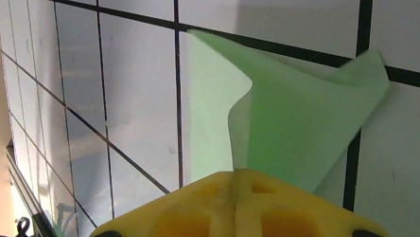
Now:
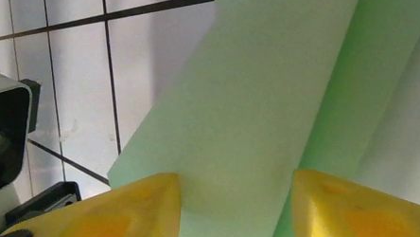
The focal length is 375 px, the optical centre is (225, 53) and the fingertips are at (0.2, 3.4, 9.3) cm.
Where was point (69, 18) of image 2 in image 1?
[126, 8]
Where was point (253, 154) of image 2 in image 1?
out of view
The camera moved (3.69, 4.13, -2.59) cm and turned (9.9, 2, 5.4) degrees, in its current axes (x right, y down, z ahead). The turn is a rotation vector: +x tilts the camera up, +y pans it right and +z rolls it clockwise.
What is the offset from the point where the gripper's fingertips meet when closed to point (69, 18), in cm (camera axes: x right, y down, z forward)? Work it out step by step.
Match in image 1: (126, 8)
Lens distortion: small
Corrected for the turn = (126, 8) rotated by (-9.9, -2, -5.4) degrees = (111, 83)
Parallax in y = 83 - 18 = 65 px
Pixels from centre = 83 - 53 = 30 px
Depth = (focal length * move down - pixels from centre * move ahead) / parallax = (375 * 4.13 - 30 * (-2.59)) / 65 = (1548.75 - (-77.7)) / 65 = 1626.45 / 65 = 25.0 cm
Right of the camera = (x - centre x) * depth / focal length = (69 - 225) * 25.0 / 375 = -10.4 cm
Down from the camera = (y - centre y) * depth / focal length = (18 - 53) * 25.0 / 375 = -2.3 cm
From the fingertips = (right, down, depth) - fingertips = (-10.4, -2.3, 25.0) - (0.2, 3.4, 9.3) = (-10.6, -5.7, 15.7) cm
If I closed now, would that point be between the fingertips? no
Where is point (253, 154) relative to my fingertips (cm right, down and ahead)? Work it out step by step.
Match in image 1: out of view, so can't triangulate
Depth ≈ 8.9 cm
Right of the camera = (x - centre x) * depth / focal length = (253 - 225) * 8.9 / 375 = 0.7 cm
Down from the camera = (y - centre y) * depth / focal length = (154 - 53) * 8.9 / 375 = 2.4 cm
From the fingertips = (right, down, depth) - fingertips = (0.7, 2.4, 8.9) - (0.2, 3.4, 9.3) = (0.5, -1.0, -0.4) cm
If I closed now, would that point be between the fingertips? maybe
